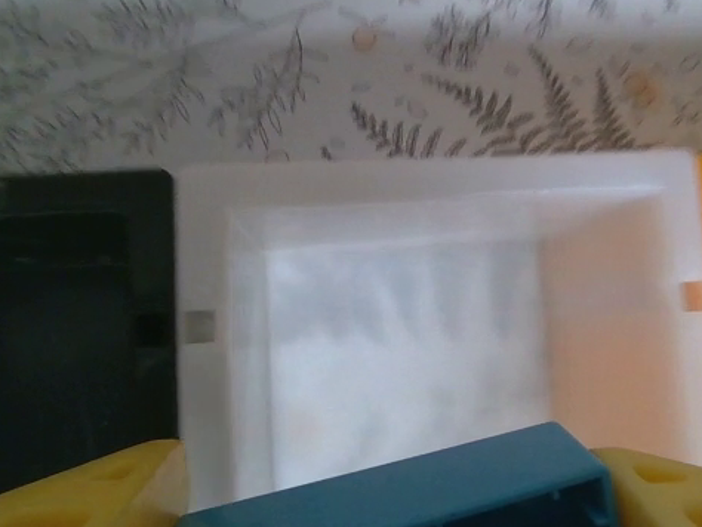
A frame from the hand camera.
depth of the spot at [184, 280] ... 12 centimeters
the spot at [410, 136] z distance from camera ... 21 centimeters
the spot at [517, 40] camera distance ... 22 centimeters
camera range to the spot at [33, 435] ... 19 centimeters
